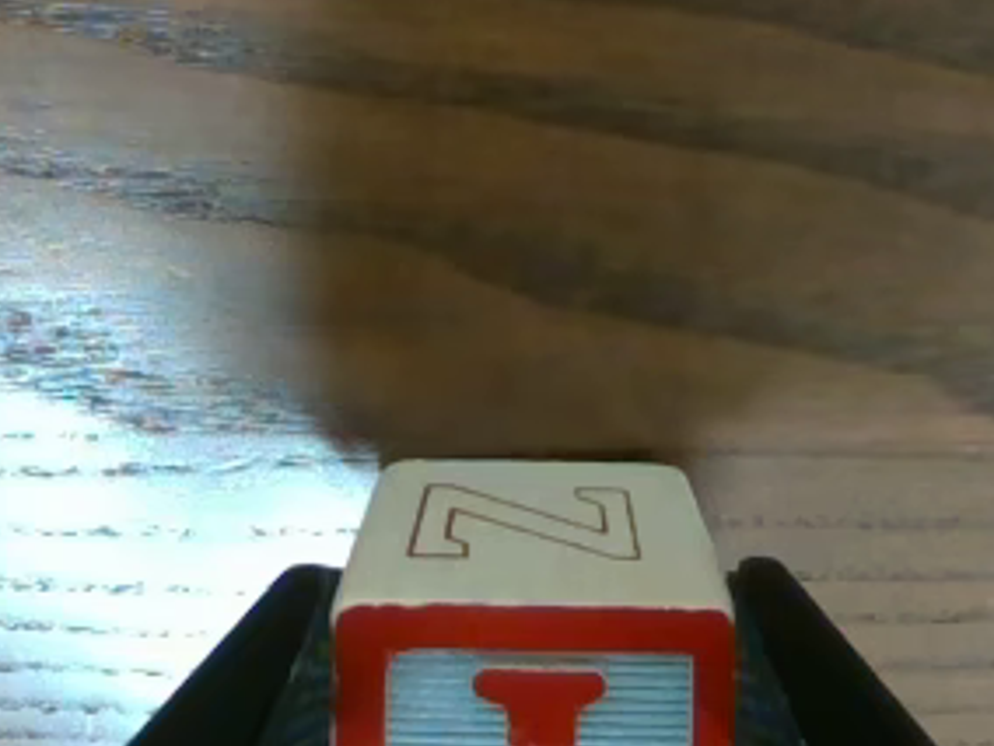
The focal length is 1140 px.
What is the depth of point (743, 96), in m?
0.10
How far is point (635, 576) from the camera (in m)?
0.08
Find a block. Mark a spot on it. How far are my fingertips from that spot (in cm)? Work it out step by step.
Where the fingertips would meet: pixel (508, 624), depth ≈ 9.5 cm
Block: pixel (530, 611), depth ≈ 7.9 cm
Forward = object depth - fingertip depth = 7.9 - 9.5 = -1.6 cm
Right of the fingertips ≈ 0.2 cm
Down from the fingertips ≈ -0.7 cm
Straight-line distance = sqrt(forward^2 + right^2 + down^2) = sqrt((-1.6)^2 + 0.2^2 + (-0.7)^2) = 1.8 cm
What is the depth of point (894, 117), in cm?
10.6
